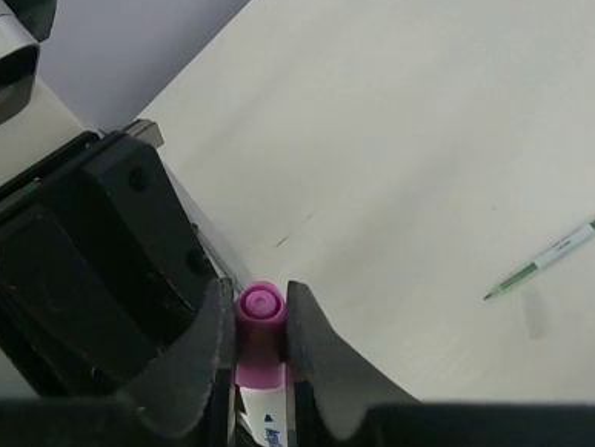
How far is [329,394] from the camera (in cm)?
8.1

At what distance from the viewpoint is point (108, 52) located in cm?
69.7

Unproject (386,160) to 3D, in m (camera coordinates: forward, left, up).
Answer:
(0.557, -0.081, 0.058)

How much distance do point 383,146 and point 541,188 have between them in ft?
0.48

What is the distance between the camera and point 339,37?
63.6cm

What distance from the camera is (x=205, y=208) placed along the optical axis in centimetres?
62.9

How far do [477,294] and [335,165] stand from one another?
0.18 m

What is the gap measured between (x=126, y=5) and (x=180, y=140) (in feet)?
0.54

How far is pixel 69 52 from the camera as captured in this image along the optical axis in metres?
0.67

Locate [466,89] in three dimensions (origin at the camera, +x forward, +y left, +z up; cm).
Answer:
(54.8, -15.2, 12.1)

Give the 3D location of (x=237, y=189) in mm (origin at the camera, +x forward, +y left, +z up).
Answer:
(621, 63, 35)

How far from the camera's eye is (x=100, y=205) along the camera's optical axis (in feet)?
0.58

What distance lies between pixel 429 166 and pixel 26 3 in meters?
0.43

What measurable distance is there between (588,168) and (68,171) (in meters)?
0.42

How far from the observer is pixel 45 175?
7.12 inches

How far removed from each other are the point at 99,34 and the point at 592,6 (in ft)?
1.66

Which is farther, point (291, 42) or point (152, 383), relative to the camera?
point (291, 42)

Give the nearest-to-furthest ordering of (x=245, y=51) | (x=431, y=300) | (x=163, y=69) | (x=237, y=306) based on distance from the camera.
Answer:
1. (x=237, y=306)
2. (x=431, y=300)
3. (x=245, y=51)
4. (x=163, y=69)

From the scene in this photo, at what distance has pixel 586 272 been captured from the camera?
449 mm

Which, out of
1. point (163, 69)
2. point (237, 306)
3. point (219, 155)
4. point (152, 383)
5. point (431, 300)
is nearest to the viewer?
point (152, 383)

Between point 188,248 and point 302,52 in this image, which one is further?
point 302,52

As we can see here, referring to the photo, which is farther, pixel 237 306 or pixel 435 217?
pixel 435 217

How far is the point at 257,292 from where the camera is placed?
133 millimetres
